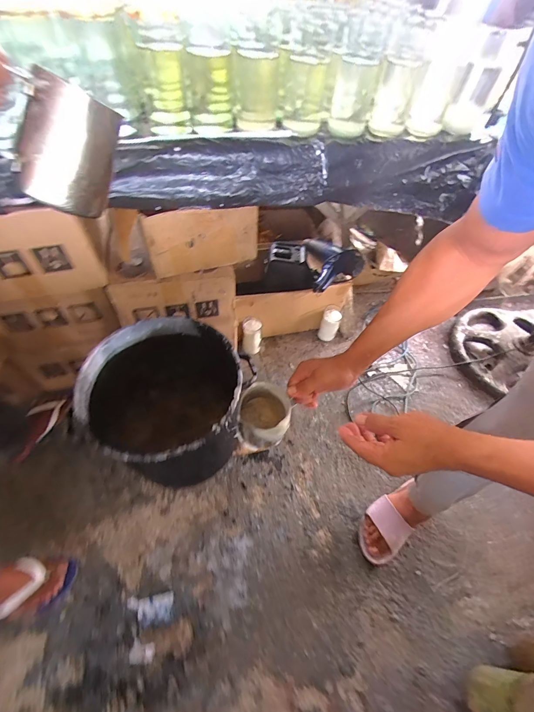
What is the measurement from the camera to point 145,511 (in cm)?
80.8

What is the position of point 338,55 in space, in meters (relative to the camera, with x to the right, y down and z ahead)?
(0.118, -0.497, 0.520)

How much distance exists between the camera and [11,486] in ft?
2.689

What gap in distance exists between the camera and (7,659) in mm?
652

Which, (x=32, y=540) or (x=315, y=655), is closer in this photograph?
(x=315, y=655)

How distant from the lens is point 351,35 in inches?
20.57

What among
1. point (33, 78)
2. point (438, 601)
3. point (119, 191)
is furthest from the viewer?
point (438, 601)

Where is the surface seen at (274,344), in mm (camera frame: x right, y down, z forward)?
(28, -41, 1153)

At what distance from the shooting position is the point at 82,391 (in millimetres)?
647

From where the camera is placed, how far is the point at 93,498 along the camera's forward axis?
2.751ft

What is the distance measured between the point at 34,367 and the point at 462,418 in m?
1.321

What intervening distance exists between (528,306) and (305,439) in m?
1.176

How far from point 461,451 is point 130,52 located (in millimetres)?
809

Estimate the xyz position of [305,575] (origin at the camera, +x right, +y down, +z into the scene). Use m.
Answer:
(0.093, 0.522, 0.749)

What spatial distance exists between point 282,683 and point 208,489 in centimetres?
42.3

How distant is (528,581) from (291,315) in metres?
0.939

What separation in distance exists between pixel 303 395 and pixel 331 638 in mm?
591

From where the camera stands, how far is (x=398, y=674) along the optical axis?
661 millimetres

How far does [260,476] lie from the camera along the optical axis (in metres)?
0.884

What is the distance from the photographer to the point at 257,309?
1.027 meters

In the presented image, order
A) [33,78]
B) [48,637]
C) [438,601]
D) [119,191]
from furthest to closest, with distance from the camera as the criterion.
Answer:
[438,601]
[48,637]
[119,191]
[33,78]

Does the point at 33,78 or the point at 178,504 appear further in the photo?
the point at 178,504

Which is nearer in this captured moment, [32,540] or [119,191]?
[119,191]
